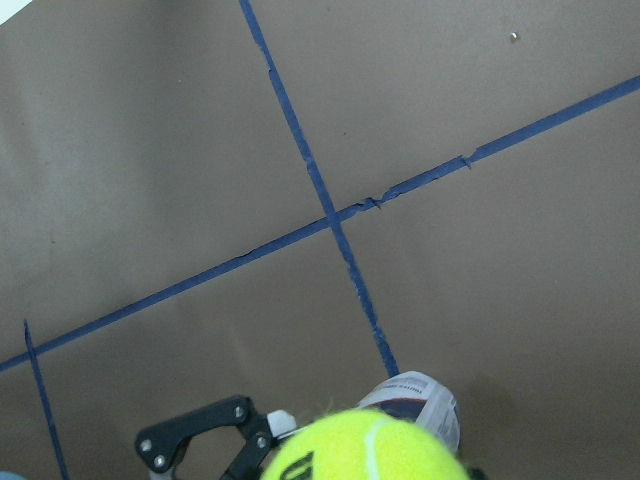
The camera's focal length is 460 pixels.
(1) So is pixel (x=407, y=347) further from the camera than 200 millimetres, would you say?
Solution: yes
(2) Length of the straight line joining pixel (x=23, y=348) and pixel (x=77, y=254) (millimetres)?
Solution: 136
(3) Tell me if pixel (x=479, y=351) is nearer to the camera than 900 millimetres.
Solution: yes
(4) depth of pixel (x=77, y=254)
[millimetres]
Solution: 524
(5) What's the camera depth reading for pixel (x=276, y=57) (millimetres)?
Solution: 453
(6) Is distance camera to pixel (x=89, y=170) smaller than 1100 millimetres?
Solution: yes
